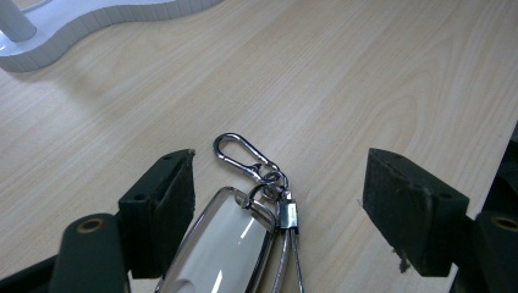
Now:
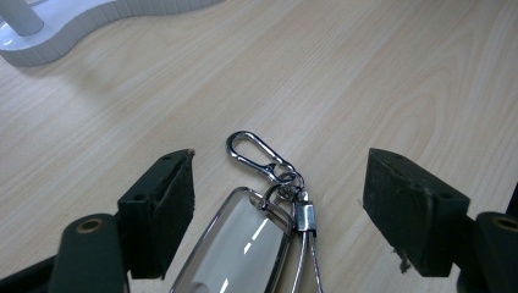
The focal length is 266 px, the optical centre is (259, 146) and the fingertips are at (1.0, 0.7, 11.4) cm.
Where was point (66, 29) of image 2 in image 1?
[58, 35]
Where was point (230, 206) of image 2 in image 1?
[215, 206]
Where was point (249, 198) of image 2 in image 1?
[235, 197]
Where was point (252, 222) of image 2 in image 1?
[237, 221]
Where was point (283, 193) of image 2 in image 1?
[268, 193]
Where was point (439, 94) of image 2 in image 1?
[420, 96]
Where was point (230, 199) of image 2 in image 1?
[215, 199]
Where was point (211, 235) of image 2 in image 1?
[197, 233]
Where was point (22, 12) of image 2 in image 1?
[15, 19]
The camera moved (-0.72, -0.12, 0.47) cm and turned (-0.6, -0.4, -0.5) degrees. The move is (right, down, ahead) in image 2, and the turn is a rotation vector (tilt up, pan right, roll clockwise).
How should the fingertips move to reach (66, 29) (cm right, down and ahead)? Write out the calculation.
Same point in image 1: (58, 35)
Lens distortion: small
Without the rotation = (58, 35) rotated by (0.6, 0.4, 0.5) degrees = (61, 31)
Disparity in x = 61 - 66 = -5 px, too small to triangulate
Estimated depth ≈ 20.3 cm
Right of the camera ≈ -14.9 cm
Down from the camera ≈ -9.0 cm
Offset = (right, down, depth) - fingertips = (-14.9, -9.0, 20.3) - (1.0, 0.7, 11.4) = (-15.9, -9.7, 8.9) cm
Would the fingertips close on that exact spot? no
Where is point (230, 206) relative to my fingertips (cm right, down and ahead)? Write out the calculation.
Same point in image 1: (215, 206)
Lens distortion: small
Without the rotation = (215, 206) rotated by (0.6, 0.4, 0.5) degrees = (216, 203)
Disparity in x = 216 - 230 = -14 px
Pixels from centre = 216 - 259 = -43 px
Depth = (focal length * move right - pixels from centre * move ahead) / disparity = (266 * (-0.72) - (-43) * 0.47) / (-14) = (-191.52 - (-20.21)) / (-14) = -171.31 / (-14) = 12.2 cm
Right of the camera = (x - centre x) * depth / focal length = (230 - 259) * 12.2 / 266 = -1.3 cm
Down from the camera = (y - centre y) * depth / focal length = (206 - 146) * 12.2 / 266 = 2.8 cm
Offset = (right, down, depth) - fingertips = (-1.3, 2.8, 12.2) - (1.0, 0.7, 11.4) = (-2.3, 2.1, 0.8) cm
Would the fingertips close on that exact spot? no
